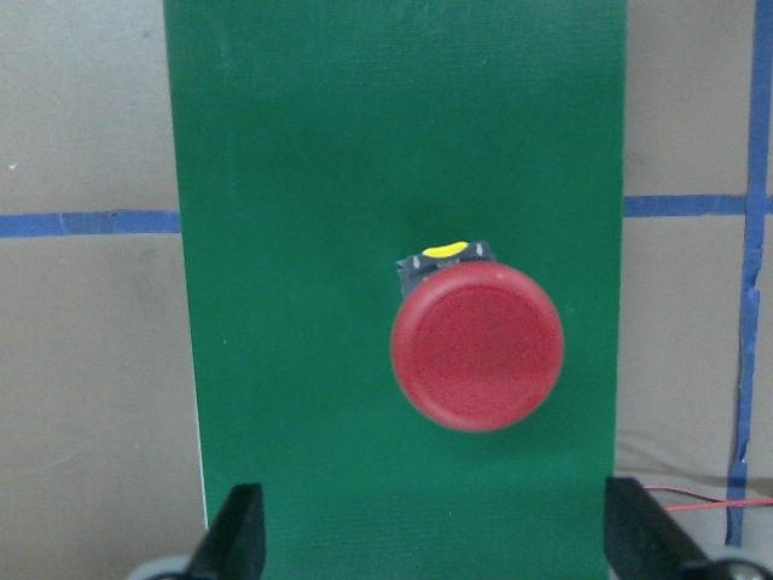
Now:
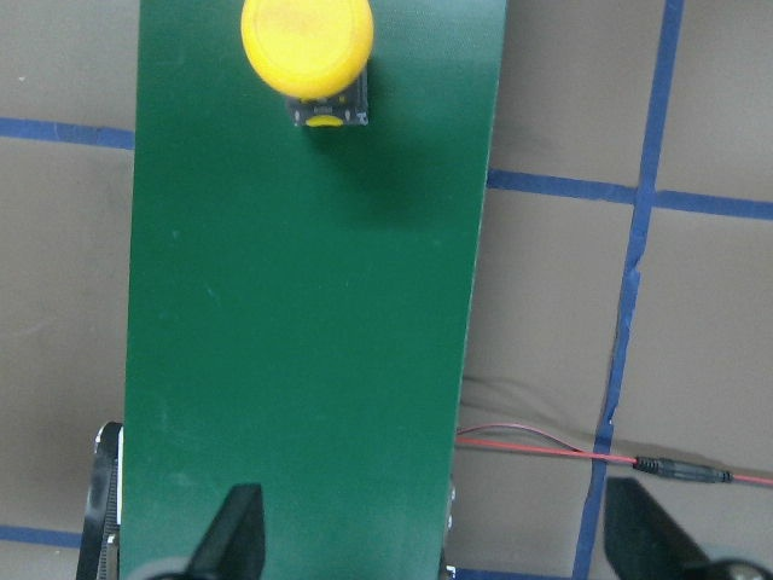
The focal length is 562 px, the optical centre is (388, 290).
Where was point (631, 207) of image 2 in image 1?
[742, 217]
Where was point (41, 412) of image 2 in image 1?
[89, 551]
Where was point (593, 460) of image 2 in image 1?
[728, 508]
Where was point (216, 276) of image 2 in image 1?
[304, 387]
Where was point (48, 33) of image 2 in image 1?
[37, 107]
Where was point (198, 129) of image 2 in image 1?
[261, 212]
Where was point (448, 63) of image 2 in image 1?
[562, 90]
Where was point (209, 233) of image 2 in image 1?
[290, 337]
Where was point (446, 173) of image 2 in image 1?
[573, 224]
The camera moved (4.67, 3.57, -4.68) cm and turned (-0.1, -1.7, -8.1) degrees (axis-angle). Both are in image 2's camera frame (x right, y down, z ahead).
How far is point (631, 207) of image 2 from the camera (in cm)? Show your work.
In image 1: (742, 217)
Lens distortion: small
Corrected for the turn = (742, 217) rotated by (0.1, 1.7, 8.1) degrees = (773, 267)
Parallax in x = 773 - 631 = 142 px
Pixels from centre = 773 - 388 = 385 px
Depth = (focal length · move right - pixels from centre · move ahead) / parallax = (562 · 4.67 - 385 · (-4.68)) / 142 = (2624.54 - (-1801.8)) / 142 = 4426.34 / 142 = 31.2 cm
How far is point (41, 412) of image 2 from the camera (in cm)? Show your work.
In image 1: (89, 551)
Lens distortion: small
Corrected for the turn = (89, 551) rotated by (0.1, 1.7, 8.1) degrees = (77, 503)
Parallax in y = 503 - 412 = 91 px
Pixels from centre = 503 - 290 = 213 px
Depth = (focal length · move down - pixels from centre · move ahead) / parallax = (562 · 3.57 - 213 · (-4.68)) / 91 = (2006.34 - (-996.84)) / 91 = 3003.18 / 91 = 33.0 cm
